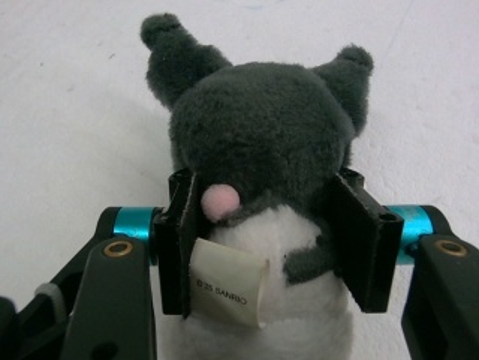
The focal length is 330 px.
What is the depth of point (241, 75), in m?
0.09
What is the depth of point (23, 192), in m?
0.16
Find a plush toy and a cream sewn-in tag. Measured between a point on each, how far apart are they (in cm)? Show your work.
Plush toy: at (264, 150), depth ≈ 7.8 cm
Cream sewn-in tag: at (229, 282), depth ≈ 7.2 cm
Gap in the image plane ≈ 3.1 cm
Depth gap = 7.8 - 7.2 = 0.6 cm
Total distance = √(gap in the image plane² + depth gap²) = √(3.1² + 0.6²) = 3.2 cm
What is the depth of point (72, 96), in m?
0.19
